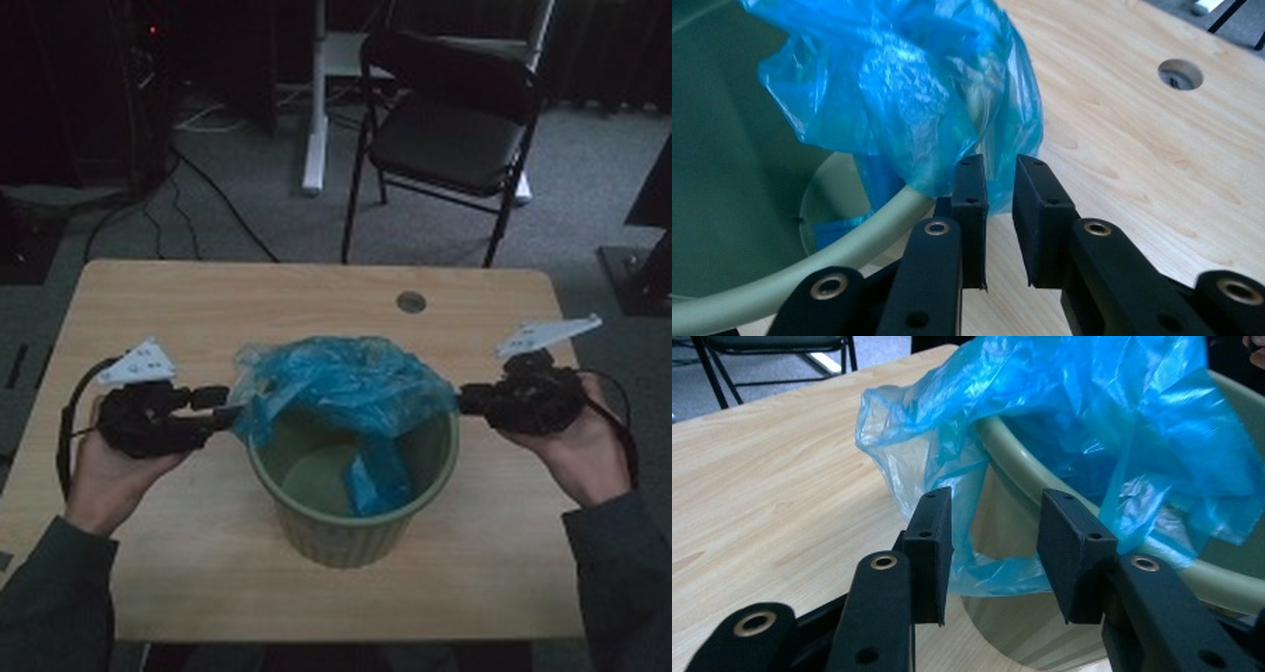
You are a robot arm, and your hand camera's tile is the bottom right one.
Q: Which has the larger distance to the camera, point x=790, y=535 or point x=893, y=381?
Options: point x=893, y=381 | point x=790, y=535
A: point x=893, y=381
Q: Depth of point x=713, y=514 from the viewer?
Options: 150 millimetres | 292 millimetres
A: 292 millimetres
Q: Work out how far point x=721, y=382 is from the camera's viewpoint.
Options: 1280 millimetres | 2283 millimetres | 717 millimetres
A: 1280 millimetres
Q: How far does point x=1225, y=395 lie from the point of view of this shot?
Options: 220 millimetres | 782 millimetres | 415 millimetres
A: 220 millimetres
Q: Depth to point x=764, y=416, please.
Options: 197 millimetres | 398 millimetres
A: 398 millimetres
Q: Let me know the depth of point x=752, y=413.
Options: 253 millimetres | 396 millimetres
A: 396 millimetres
